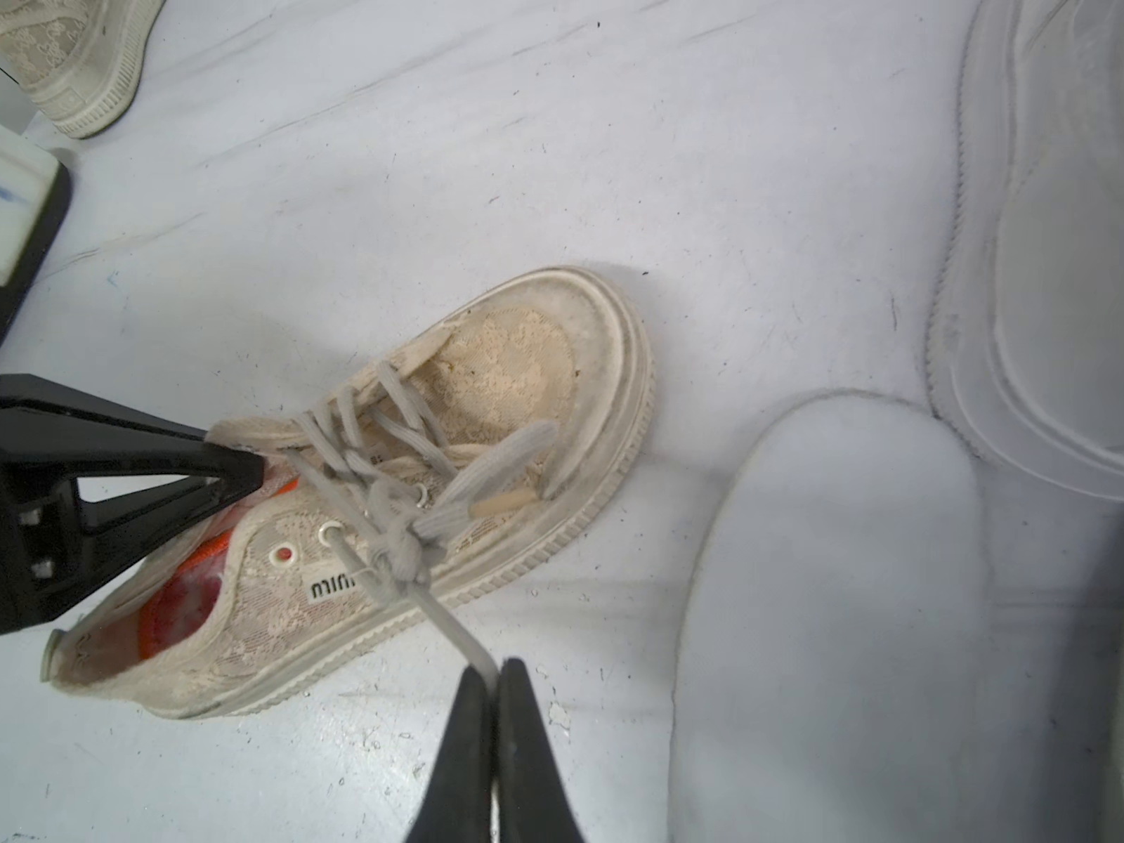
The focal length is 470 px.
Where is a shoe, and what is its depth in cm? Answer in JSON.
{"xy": [430, 461], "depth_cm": 18.0}
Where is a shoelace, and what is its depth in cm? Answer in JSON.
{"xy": [374, 504], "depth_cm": 15.7}
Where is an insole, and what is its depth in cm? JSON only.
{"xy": [832, 634], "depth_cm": 16.3}
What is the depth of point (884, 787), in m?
0.15
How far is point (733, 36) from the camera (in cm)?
25.9
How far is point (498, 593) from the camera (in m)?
0.20
